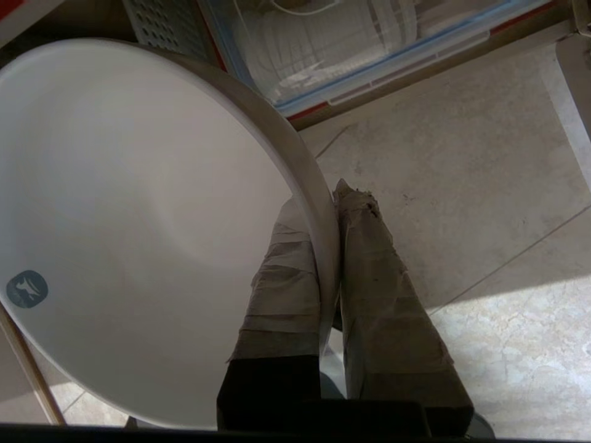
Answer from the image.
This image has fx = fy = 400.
The distance between the lens and point x=131, y=387 is 5.3 inches.
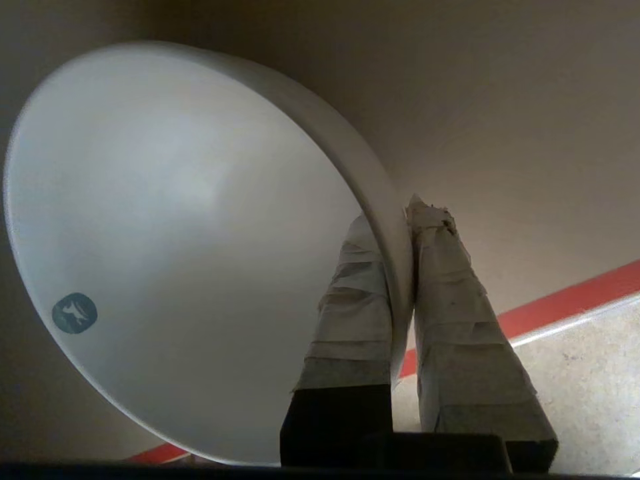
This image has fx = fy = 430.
The distance between the lens and point x=639, y=258 is 4.7 inches.
